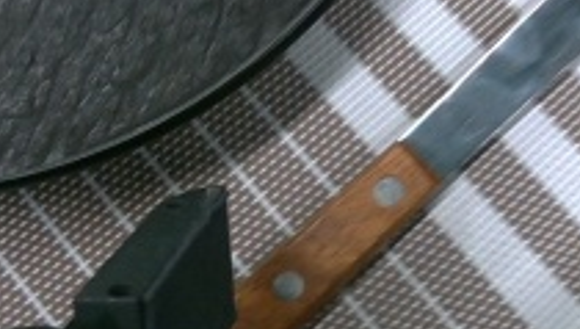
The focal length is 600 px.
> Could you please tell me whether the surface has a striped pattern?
Yes, it does.
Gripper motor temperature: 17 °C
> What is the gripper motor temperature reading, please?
17 °C
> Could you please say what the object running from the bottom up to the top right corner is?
It is a knife with a wooden handle and a metal blade.
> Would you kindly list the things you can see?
A knife, a dark textured round object, a patterned woven surface, and a black gripper finger.
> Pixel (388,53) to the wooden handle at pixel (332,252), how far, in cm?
Approximately 4.9 centimeters.
